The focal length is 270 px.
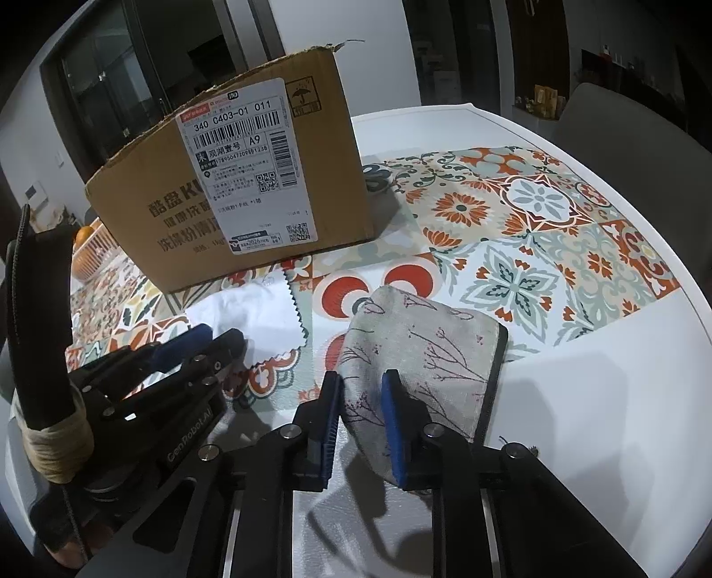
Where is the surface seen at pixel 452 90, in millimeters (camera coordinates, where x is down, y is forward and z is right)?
(-2611, 2419, 1122)

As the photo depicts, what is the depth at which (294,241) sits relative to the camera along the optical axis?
0.21 m

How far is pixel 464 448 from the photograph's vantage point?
6.9 centimetres

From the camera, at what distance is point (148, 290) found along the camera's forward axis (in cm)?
26.4

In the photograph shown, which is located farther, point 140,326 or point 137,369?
point 140,326

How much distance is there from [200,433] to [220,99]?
0.18 metres

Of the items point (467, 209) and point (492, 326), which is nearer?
point (492, 326)

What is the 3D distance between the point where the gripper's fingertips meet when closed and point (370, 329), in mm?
32

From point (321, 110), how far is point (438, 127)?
352 mm

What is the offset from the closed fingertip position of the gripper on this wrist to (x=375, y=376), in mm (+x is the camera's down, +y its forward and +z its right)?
(-1, 5, 7)

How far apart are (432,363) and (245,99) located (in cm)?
18.6

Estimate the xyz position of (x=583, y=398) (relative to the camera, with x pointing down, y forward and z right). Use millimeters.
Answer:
(52, 110, 126)

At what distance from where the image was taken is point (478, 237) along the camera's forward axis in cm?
20.0

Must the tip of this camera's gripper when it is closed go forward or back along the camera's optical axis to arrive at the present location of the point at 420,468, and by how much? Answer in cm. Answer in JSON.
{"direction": "back", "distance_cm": 6.1}

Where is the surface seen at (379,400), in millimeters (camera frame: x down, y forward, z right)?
(45, 126, 9)

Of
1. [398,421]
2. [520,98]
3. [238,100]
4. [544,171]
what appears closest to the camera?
[398,421]

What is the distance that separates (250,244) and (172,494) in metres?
0.19

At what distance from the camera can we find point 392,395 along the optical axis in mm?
103

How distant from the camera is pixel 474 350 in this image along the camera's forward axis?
0.14 meters

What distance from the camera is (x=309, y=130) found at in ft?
0.46

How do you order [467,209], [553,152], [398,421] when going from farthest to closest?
[553,152] → [467,209] → [398,421]

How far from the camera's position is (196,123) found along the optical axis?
0.12m

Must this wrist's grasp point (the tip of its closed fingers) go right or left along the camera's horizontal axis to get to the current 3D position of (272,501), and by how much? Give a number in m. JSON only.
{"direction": "left", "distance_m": 0.022}

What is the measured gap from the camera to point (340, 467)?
0.400 feet

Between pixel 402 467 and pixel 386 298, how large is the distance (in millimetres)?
107

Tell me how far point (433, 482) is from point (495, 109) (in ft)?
10.14
